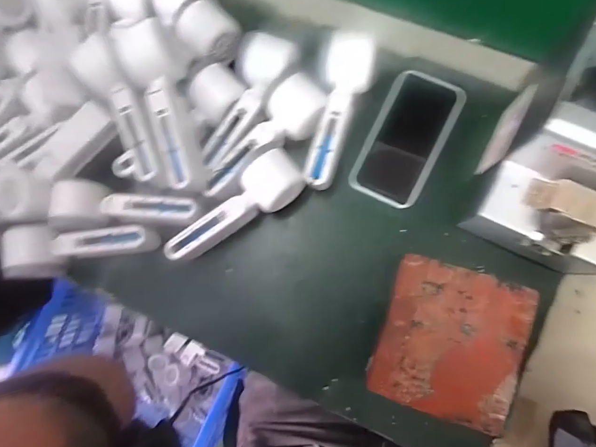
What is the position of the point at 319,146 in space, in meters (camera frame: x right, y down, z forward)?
(0.024, -0.081, 0.384)

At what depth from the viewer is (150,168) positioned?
0.36 meters

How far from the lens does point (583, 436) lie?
0.27m

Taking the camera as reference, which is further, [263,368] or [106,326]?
[106,326]

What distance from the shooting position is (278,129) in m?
0.40

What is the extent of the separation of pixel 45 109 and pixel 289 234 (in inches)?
12.60

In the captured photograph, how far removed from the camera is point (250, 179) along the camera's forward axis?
1.260 ft

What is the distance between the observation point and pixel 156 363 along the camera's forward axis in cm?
92.5

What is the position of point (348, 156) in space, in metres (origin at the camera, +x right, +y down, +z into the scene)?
(0.060, -0.077, 0.421)

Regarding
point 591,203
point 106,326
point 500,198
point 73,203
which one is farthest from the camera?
point 106,326

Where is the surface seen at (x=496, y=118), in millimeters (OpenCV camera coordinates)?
(216, -113, 388)

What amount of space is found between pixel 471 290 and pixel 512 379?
9.1 cm

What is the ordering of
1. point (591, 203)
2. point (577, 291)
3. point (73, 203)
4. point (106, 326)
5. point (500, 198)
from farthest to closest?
point (106, 326)
point (73, 203)
point (577, 291)
point (500, 198)
point (591, 203)

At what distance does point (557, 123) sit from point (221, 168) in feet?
1.00

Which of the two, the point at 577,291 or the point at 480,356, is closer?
the point at 480,356

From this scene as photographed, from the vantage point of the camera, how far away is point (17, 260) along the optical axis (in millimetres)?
405

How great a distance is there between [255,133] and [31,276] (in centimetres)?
29.8

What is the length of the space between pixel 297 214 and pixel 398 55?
0.691 ft

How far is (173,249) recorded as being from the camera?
0.39m

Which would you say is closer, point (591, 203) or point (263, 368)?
point (591, 203)

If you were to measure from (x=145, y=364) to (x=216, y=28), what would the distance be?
34.07 inches

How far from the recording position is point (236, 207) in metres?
0.39

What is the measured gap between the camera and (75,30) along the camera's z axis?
43.9 centimetres
